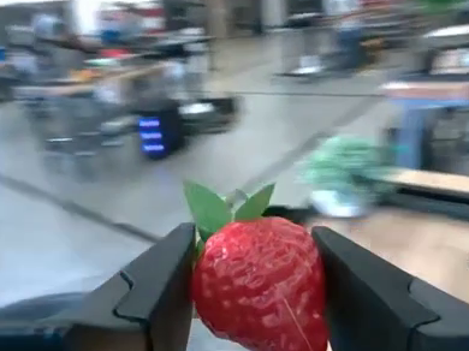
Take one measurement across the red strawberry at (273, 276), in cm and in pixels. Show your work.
Actual span ≈ 2.9 cm
Opposite edges: (191, 282), (322, 273)
Span in pixels = √((322 − 191)² + (282 − 273)²) = 131 px
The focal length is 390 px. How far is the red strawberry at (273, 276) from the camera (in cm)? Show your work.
Depth = focal length × actual span / span in pixels = 390 × 2.9 / 131 = 8.6 cm
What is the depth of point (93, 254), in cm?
246.4
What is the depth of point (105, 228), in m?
2.760
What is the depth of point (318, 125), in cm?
413.1
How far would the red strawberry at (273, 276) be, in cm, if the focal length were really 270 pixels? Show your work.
Depth = focal length × actual span / span in pixels = 270 × 2.9 / 131 = 6.0 cm
